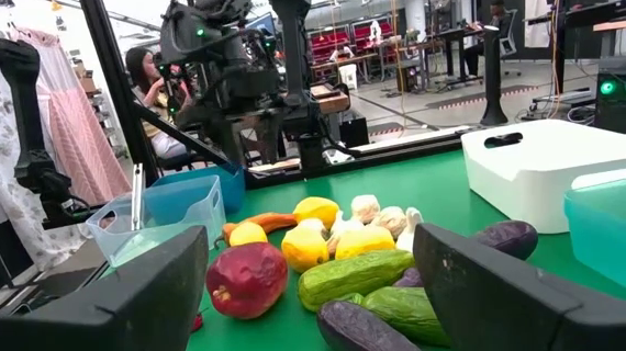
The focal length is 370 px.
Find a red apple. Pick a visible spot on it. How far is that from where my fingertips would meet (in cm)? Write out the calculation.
Where the fingertips would meet: at (313, 243), depth ≈ 10.9 cm
Red apple: at (246, 273), depth ≈ 36.6 cm
Ahead = object depth - fingertip depth = 36.6 - 10.9 = 25.7 cm
Right of the fingertips ≈ -4.2 cm
Down from the fingertips ≈ 7.4 cm
Distance = √(ahead² + right² + down²) = √(25.7² + (-4.2)² + 7.4²) = 27.1 cm
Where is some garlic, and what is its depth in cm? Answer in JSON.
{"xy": [366, 204], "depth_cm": 52.2}
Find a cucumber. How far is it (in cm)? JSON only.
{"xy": [358, 274], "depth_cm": 35.6}
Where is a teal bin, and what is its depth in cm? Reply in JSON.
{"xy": [607, 251], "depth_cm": 31.4}
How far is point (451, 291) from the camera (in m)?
0.088
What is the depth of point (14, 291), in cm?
305.5
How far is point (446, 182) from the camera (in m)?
0.619
